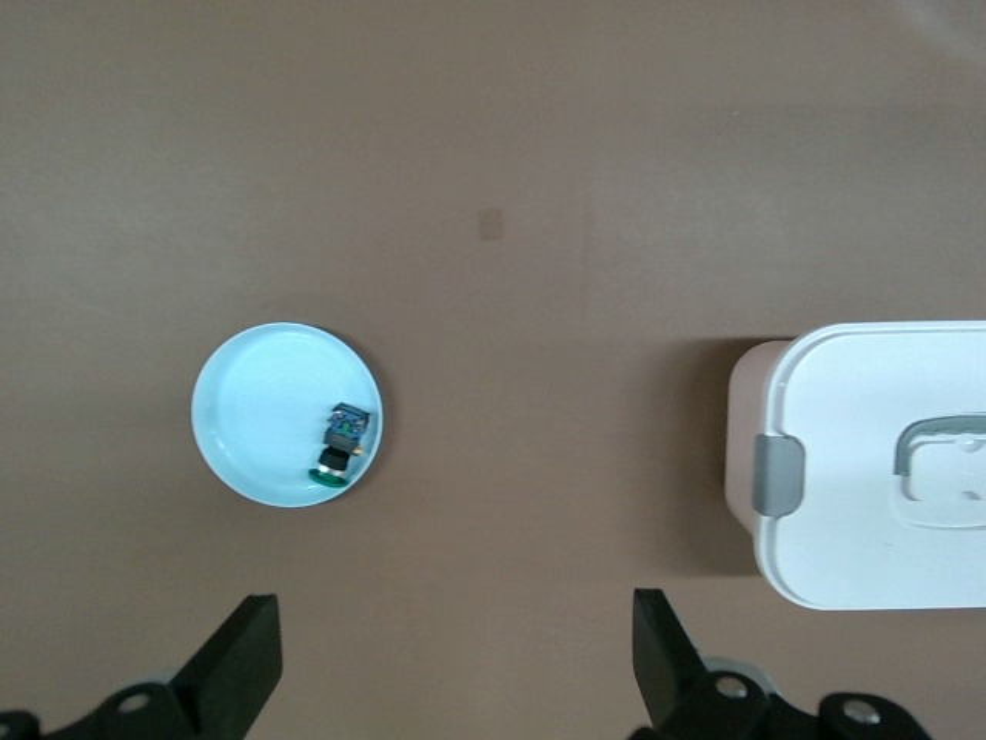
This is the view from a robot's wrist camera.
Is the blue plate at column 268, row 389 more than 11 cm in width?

Yes

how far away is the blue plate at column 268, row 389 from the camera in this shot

0.597 m

